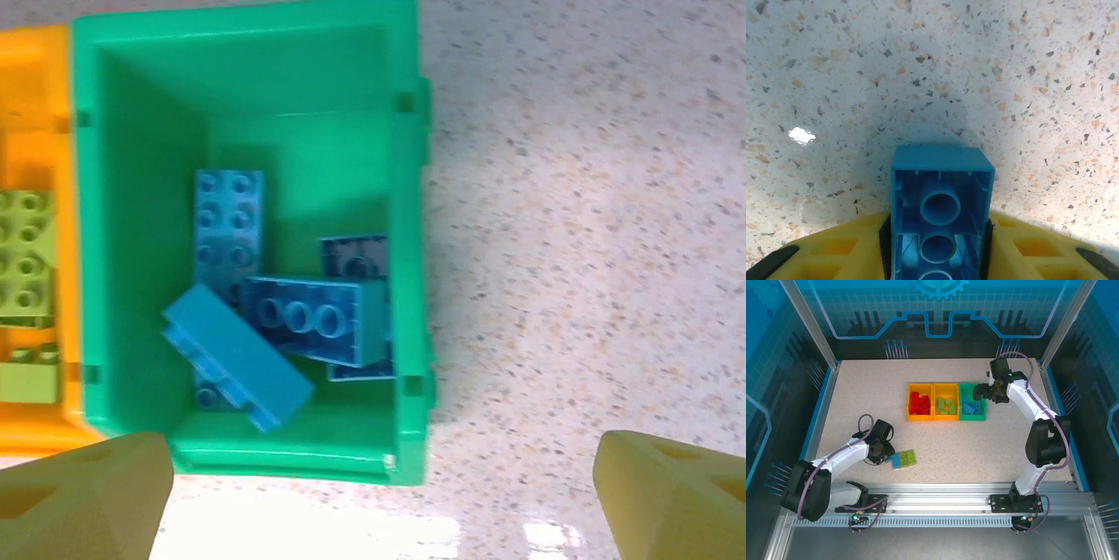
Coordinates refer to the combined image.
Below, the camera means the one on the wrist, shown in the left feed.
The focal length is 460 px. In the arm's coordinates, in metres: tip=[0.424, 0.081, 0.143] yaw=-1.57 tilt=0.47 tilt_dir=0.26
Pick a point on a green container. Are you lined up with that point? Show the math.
Green container: at (408, 175)
Spot straight below the gripper: (402, 392)
Offset right in the image ~ 0.003 m
Offset up in the image ~ 0.069 m
Image right, in the arm's axes = (cos(yaw), sin(yaw)) = (cos(-1.57), sin(-1.57)) = (0.001, -1.000)
Image up, in the arm's axes = (-sin(yaw), cos(yaw)) = (1.000, 0.001)
Move = offset right * image right + offset up * image up = 0.003 * (0.001, -1.000) + 0.069 * (1.000, 0.001) = (0.069, -0.003) m
New position = tip + move = (0.424, 0.081) + (0.069, -0.003) = (0.493, 0.078) m
Length of the move = sqrt(0.069**2 + (-0.003)**2) = 0.069 m
Lined up (within 0.02 m)? 0.069 >= 0.02, so no
